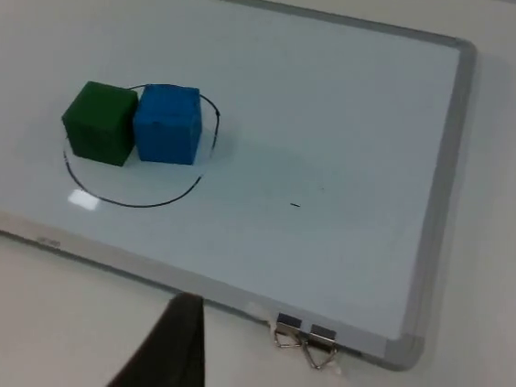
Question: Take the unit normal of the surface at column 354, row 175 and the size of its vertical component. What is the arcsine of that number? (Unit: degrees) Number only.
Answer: 89

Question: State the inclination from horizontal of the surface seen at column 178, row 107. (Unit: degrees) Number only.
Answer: 2

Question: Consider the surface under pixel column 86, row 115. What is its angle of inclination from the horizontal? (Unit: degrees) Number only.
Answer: 3

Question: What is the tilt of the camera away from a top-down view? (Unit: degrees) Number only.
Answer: 40

